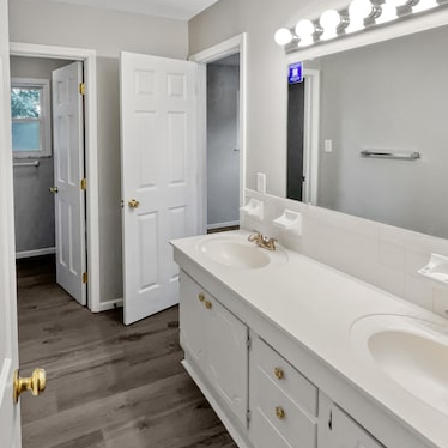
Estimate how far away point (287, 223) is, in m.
2.543
